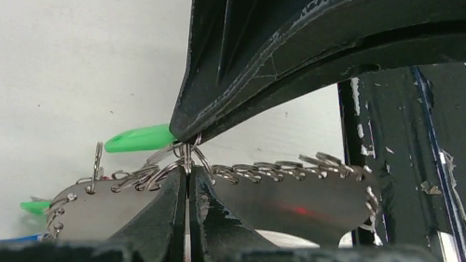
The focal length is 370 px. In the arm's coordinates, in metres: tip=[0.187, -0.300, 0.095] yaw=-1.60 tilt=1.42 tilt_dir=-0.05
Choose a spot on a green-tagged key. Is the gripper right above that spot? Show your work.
Green-tagged key: pixel (152, 137)
Going straight down, the gripper lands at: (176, 230)
Offset right in the picture ≈ -0.016 m
Offset up in the picture ≈ 0.021 m
Picture right, in the arm's axes = (cos(yaw), sin(yaw)) = (cos(-1.60), sin(-1.60)) = (-0.029, -1.000)
Picture up, in the arm's axes = (-sin(yaw), cos(yaw)) = (1.000, -0.029)
Move = offset right * picture right + offset up * picture up = -0.016 * (-0.029, -1.000) + 0.021 * (1.000, -0.029) = (0.021, 0.015) m
Target = tip + move = (0.187, -0.300) + (0.021, 0.015) = (0.208, -0.285) m
Length of the move = sqrt(0.021^2 + 0.015^2) = 0.026 m
Lined up (within 0.02 m)? 0.026 >= 0.02, so no
